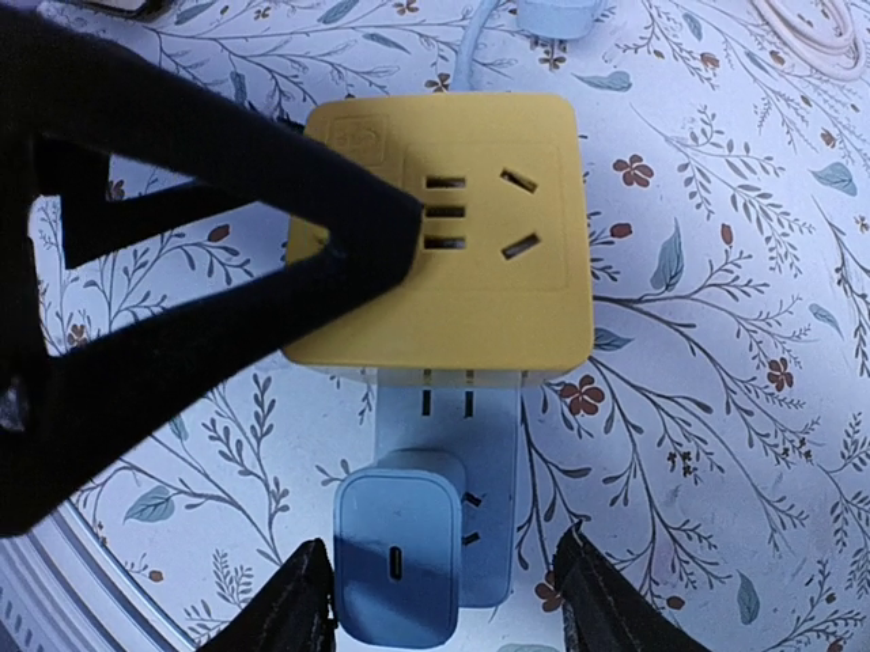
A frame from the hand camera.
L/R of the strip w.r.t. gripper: right
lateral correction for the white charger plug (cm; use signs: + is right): -0.9
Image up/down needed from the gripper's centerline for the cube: up
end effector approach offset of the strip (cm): 3.5
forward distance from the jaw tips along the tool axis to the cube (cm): 2.2
